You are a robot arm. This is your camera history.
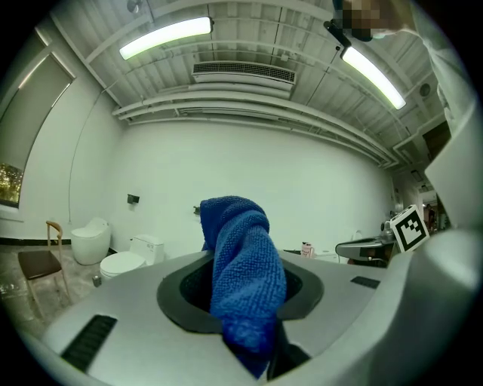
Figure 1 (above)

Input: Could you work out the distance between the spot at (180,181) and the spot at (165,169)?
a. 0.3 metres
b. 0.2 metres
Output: a
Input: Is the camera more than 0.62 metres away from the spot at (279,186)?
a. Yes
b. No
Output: a
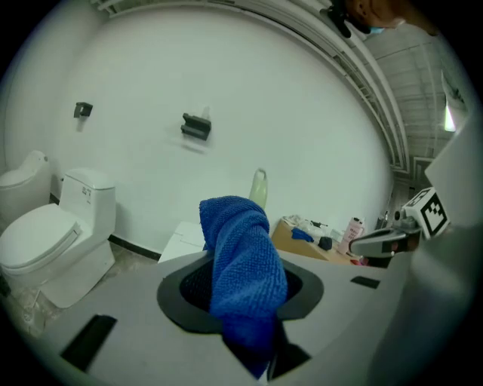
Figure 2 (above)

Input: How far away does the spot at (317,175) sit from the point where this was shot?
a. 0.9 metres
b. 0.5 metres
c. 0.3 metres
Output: a
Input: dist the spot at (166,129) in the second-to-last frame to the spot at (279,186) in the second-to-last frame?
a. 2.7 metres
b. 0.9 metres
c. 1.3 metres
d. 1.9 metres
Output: d
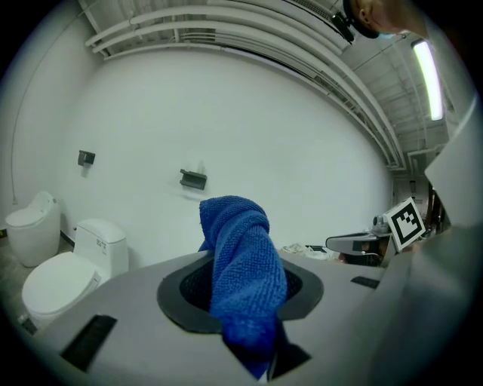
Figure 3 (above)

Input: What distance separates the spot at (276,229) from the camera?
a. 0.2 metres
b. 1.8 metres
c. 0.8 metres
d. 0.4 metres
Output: c
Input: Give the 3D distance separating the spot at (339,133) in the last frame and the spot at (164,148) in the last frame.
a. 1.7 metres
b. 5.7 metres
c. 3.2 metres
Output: a
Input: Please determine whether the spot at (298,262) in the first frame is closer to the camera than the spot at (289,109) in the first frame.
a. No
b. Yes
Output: b
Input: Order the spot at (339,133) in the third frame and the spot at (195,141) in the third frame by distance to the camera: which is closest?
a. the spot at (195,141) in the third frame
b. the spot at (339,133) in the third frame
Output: a
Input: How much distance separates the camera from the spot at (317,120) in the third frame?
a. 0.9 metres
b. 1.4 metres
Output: a
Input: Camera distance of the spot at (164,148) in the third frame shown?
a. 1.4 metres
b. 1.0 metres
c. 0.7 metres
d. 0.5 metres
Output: c
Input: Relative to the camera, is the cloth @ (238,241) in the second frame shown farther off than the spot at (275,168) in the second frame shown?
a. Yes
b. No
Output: b
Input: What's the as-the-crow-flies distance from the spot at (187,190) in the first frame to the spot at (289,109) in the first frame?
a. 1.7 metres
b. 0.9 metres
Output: a
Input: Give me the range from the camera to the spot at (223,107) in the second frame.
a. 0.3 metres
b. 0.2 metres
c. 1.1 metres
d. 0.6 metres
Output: d
